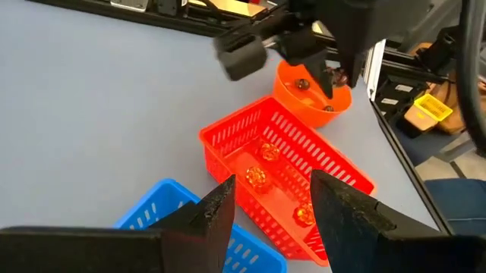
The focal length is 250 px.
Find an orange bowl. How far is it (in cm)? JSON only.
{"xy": [309, 108], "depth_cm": 31.7}
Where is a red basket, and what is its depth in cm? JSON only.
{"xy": [262, 124], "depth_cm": 30.5}
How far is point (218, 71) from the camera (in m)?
0.375
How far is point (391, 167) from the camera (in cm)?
36.0
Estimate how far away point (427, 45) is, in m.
0.611
